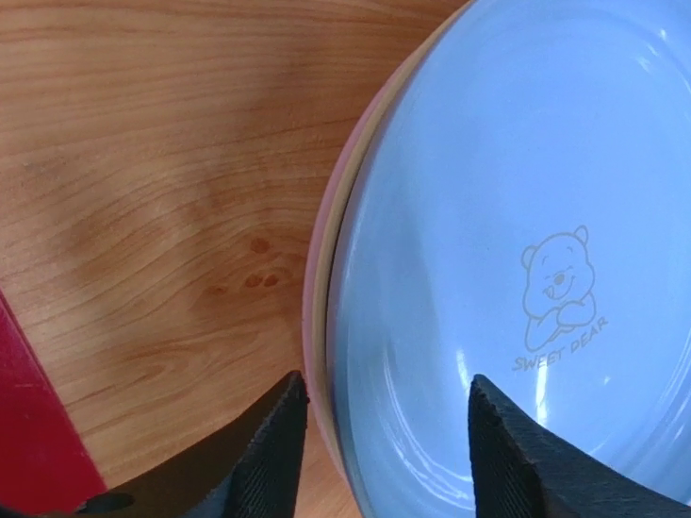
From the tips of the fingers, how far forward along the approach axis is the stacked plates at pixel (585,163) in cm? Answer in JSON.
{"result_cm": 7.9}

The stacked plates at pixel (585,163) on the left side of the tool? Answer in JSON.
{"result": false}

